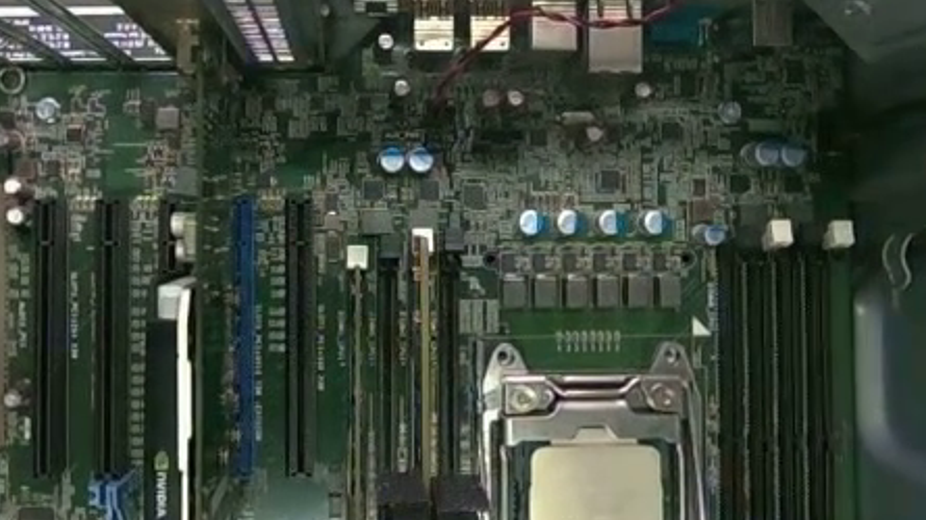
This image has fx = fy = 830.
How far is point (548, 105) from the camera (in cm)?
27.8
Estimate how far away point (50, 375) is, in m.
0.263
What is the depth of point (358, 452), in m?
0.269
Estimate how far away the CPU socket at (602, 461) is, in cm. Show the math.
Actual span ≈ 7.4 cm
Endpoints: (481, 463), (704, 460)
Apparent span = √((704 - 481)² + (463 - 460)²) = 223 px
Depth = focal length × actual span / apparent span = 830 × 7.4 / 223 = 27.5 cm
